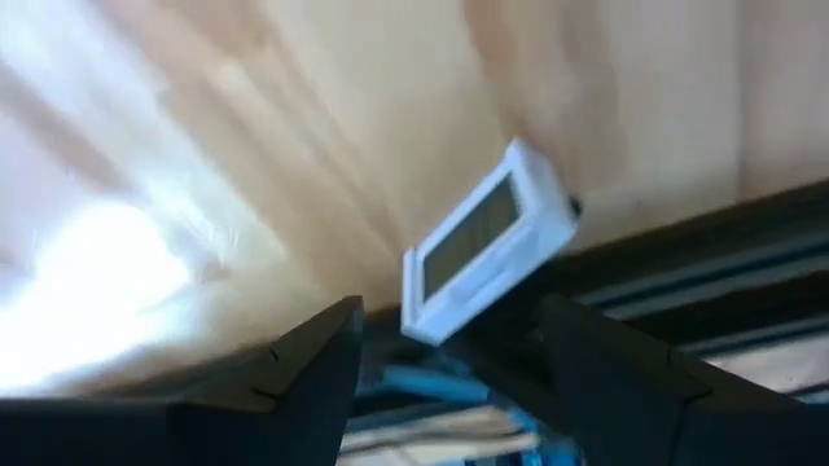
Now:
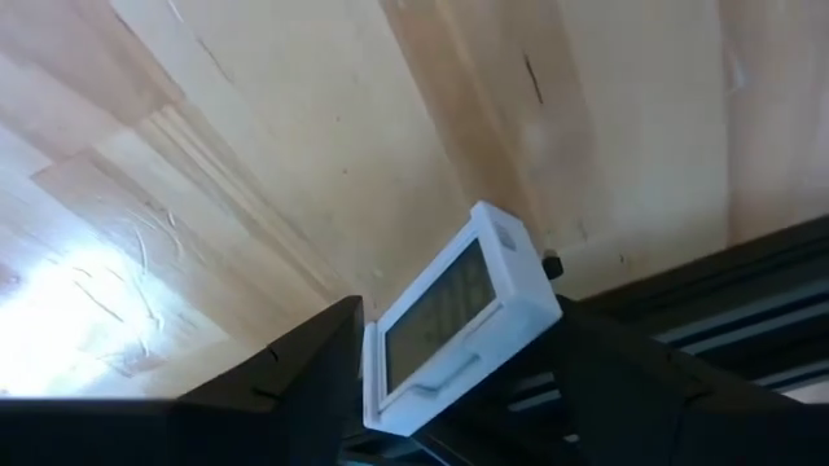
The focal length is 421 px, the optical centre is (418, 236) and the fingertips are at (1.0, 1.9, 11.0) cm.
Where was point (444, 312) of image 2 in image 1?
[478, 236]
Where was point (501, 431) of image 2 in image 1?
[524, 352]
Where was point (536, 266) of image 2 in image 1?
[561, 199]
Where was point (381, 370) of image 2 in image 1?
[419, 285]
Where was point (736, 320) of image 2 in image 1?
[737, 267]
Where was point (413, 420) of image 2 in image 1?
[445, 325]
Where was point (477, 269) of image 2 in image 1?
[509, 199]
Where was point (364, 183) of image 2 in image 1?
[417, 118]
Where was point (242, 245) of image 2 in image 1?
[311, 171]
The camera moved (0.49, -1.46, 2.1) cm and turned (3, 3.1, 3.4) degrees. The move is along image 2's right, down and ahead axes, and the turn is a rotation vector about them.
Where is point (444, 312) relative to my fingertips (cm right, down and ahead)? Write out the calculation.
Same point in image 1: (478, 236)
Lens distortion: small
With the camera's turn undone = (478, 236) rotated by (-3, -3.1, -3.4) degrees = (456, 255)
Shift in y = 255 - 312 = -57 px
Pixels from centre = 255 - 236 = 19 px
Depth = (focal length * move down - pixels from centre * move ahead) / shift = (421 * (-1.46) - 19 * 2.1) / (-57) = (-614.66 - 39.9) / (-57) = -654.56 / (-57) = 11.5 cm
Right of the camera = (x - centre x) * depth / focal length = (444 - 418) * 11.5 / 421 = 0.7 cm
Down from the camera = (y - centre y) * depth / focal length = (312 - 236) * 11.5 / 421 = 2.1 cm
Offset = (right, down, depth) - fingertips = (0.7, 2.1, 11.5) - (1.0, 1.9, 11.0) = (-0.3, 0.2, 0.5) cm
If I closed now, would that point be between the fingertips? yes
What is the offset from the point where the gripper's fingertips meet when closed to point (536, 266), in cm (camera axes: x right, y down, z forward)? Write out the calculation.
Same point in image 1: (561, 199)
Lens distortion: small
With the camera's turn undone = (561, 199) rotated by (-3, -3.1, -3.4) degrees = (534, 214)
Shift in y = 214 - 266 = -52 px
Pixels from centre = 214 - 236 = -22 px
Depth = (focal length * move down - pixels from centre * move ahead) / shift = (421 * (-1.46) - (-22) * 2.1) / (-52) = (-614.66 - (-46.2)) / (-52) = -568.46 / (-52) = 10.9 cm
Right of the camera = (x - centre x) * depth / focal length = (536 - 418) * 10.9 / 421 = 3.1 cm
Down from the camera = (y - centre y) * depth / focal length = (266 - 236) * 10.9 / 421 = 0.8 cm
Offset = (right, down, depth) - fingertips = (3.1, 0.8, 10.9) - (1.0, 1.9, 11.0) = (2.1, -1.1, -0.1) cm
If I closed now, would that point be between the fingertips? maybe
